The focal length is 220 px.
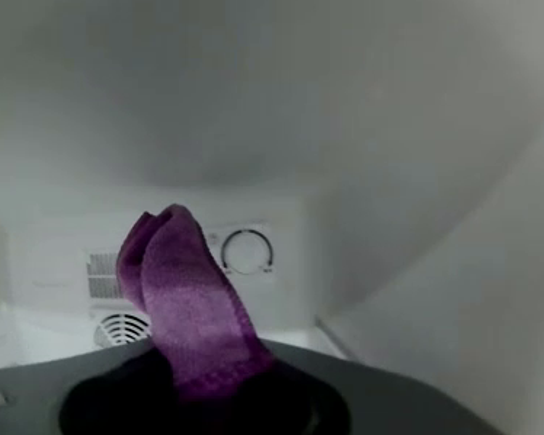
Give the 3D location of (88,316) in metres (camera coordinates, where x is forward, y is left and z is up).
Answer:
(0.164, 0.187, -0.106)

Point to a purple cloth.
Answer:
(186, 298)

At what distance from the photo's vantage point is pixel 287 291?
209 mm

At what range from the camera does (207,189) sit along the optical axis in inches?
7.12

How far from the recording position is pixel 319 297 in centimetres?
20.8

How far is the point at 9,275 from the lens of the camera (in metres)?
0.137

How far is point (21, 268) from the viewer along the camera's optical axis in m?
0.144

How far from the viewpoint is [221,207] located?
0.198m

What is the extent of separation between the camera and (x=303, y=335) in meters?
0.209

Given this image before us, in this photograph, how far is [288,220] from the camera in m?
0.212

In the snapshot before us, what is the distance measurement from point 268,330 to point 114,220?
0.622 ft

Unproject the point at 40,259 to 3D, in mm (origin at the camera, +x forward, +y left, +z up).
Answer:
(153, 251, -46)

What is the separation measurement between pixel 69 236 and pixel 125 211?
0.075m

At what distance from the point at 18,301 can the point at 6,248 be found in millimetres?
71

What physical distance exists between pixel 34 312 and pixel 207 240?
0.235 meters
